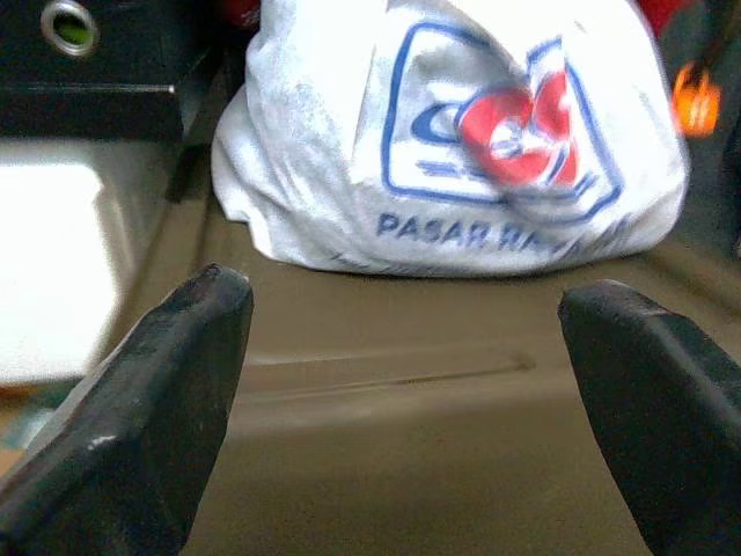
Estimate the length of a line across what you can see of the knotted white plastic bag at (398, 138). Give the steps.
Real size ≈ 34.9 cm
Opposite edges: (213, 138), (682, 138)
Size in the image = 682 − 213 = 469 px
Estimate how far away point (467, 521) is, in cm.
22.1
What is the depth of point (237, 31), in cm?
41.8
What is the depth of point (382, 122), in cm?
26.8
